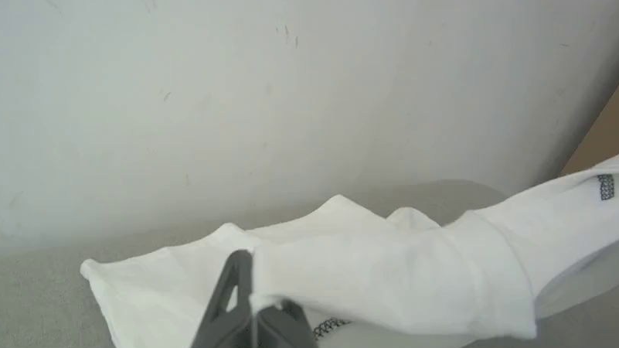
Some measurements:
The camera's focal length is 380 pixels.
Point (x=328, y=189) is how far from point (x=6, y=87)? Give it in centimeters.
50.6

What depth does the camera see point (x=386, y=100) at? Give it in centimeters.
67.8

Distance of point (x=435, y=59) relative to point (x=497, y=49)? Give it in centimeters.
15.5

